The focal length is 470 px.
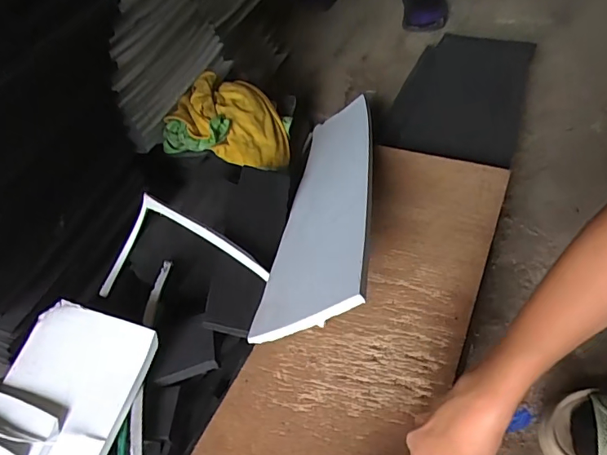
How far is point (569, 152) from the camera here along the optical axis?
0.869 metres

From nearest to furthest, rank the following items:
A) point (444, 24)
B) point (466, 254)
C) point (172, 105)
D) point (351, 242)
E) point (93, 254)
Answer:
point (351, 242), point (466, 254), point (93, 254), point (172, 105), point (444, 24)

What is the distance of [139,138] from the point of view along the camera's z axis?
771mm

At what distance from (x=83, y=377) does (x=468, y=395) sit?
403mm

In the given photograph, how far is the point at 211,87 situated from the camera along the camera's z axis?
78.9 centimetres

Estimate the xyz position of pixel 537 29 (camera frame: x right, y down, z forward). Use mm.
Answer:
(648, -548, 1267)

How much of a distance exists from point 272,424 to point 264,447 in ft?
0.076

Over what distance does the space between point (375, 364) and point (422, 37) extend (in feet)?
3.309

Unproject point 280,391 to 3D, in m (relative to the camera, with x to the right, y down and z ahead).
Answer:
(-0.025, 0.181, 0.513)

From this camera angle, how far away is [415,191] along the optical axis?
67.6cm

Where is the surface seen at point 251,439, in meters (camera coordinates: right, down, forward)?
(-0.053, 0.219, 0.482)

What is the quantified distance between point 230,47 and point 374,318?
35.92 inches

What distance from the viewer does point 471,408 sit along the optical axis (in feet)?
1.079

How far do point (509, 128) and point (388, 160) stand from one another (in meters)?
0.371

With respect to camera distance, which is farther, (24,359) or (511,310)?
(511,310)

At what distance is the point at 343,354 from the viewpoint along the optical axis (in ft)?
1.753

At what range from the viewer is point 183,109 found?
784 millimetres

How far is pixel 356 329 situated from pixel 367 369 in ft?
0.170

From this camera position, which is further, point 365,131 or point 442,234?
point 365,131

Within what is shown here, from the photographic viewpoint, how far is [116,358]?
0.508 metres

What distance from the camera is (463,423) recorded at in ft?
1.088

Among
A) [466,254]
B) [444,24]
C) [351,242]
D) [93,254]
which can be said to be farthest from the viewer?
[444,24]

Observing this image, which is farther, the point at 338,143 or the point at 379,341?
the point at 338,143
